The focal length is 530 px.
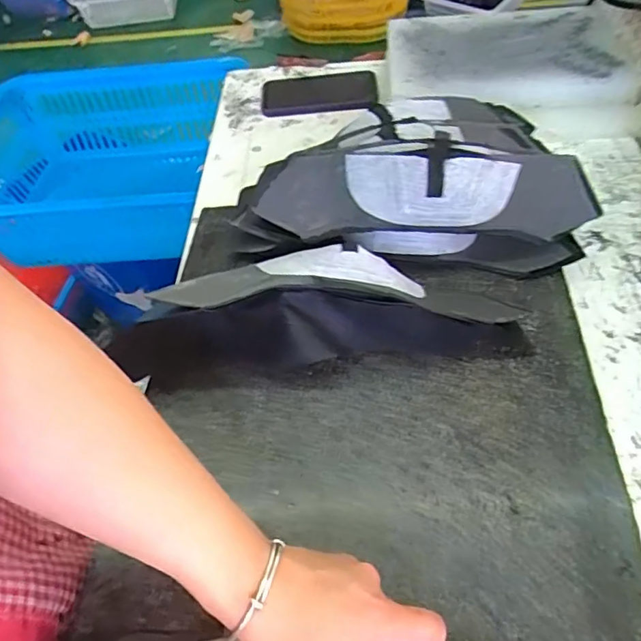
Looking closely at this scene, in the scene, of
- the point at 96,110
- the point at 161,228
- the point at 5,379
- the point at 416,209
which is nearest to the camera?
the point at 5,379

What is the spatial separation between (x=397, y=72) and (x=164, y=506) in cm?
62.0

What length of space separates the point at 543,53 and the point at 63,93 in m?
0.888

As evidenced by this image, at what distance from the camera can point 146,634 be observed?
1.182ft

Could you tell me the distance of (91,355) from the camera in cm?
28.5

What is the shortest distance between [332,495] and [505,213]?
11.18 inches

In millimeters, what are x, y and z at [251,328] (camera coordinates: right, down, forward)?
(-62, 7, 478)

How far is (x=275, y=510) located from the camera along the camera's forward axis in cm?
40.5

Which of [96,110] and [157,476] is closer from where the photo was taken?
[157,476]

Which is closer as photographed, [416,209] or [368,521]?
[368,521]

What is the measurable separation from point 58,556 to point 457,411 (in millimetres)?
325

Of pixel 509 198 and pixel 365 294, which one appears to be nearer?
pixel 365 294

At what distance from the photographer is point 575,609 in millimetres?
346

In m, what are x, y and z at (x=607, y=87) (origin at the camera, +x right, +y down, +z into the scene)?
(0.330, -0.267, 0.605)

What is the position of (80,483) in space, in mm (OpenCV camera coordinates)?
(-123, 83, 269)

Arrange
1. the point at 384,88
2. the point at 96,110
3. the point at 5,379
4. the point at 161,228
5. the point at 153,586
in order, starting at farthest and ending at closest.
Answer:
the point at 96,110
the point at 161,228
the point at 384,88
the point at 153,586
the point at 5,379

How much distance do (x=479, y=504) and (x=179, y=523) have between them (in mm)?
222

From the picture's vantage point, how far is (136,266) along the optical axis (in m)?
1.007

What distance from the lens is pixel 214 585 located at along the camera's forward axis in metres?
0.285

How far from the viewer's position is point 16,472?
25.9cm

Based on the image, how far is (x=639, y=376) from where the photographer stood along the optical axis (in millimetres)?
453

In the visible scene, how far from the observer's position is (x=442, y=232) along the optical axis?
47.8 centimetres

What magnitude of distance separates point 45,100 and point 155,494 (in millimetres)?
1050
